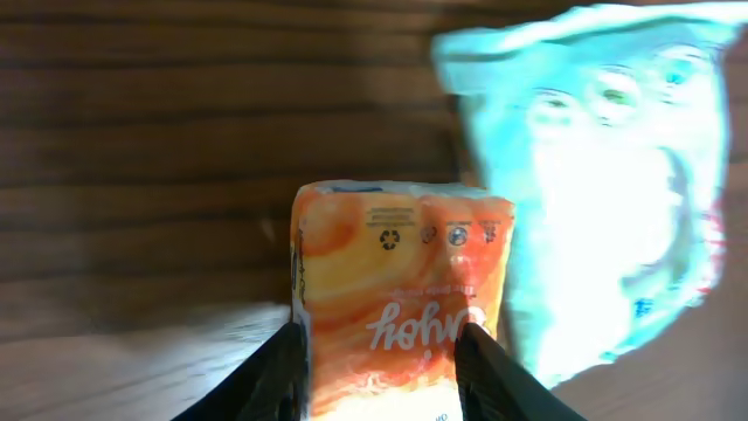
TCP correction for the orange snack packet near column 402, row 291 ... right by 7 mm / up by 19 mm
